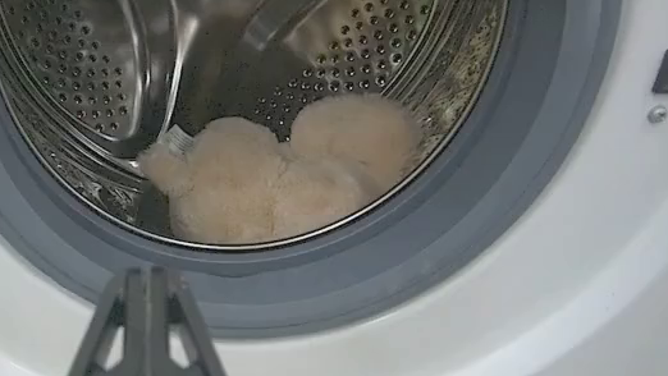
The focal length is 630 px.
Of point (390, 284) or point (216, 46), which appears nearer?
point (390, 284)

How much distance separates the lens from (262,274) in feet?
1.425

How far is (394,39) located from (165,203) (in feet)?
1.044

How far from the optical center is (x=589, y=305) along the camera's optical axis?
1.367 feet

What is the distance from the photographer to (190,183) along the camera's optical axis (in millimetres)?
553

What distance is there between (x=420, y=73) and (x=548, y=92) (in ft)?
1.277

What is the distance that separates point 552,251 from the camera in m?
0.406

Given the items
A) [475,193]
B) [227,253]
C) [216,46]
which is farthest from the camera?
[216,46]

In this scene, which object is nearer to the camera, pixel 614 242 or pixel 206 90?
pixel 614 242

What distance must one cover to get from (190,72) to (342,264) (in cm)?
36.4

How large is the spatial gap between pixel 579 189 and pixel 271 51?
1.318 ft

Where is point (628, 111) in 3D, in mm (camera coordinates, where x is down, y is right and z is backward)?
(-37, 144, -373)

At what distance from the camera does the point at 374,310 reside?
400 mm

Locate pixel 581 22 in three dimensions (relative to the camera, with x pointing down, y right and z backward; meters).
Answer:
(-0.076, 0.110, -0.341)

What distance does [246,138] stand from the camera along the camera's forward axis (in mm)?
578

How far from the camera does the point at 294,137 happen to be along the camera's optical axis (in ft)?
2.005

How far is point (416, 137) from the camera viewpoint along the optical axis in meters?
0.586
